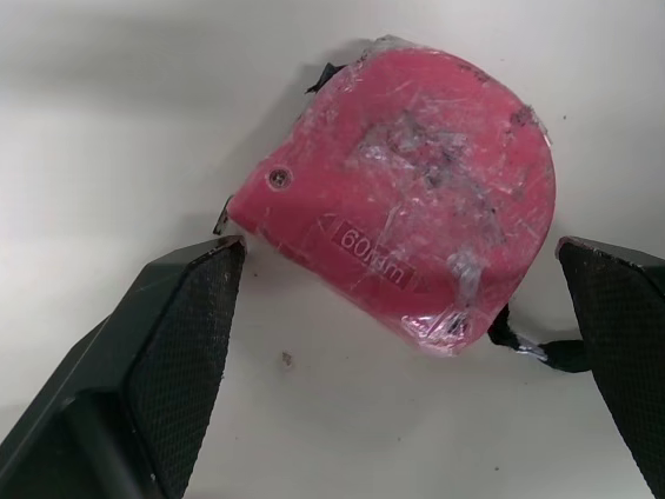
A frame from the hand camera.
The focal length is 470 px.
Q1. Is the tape measure's width bigger than 0.02 m?
Options: No | Yes
A1. Yes

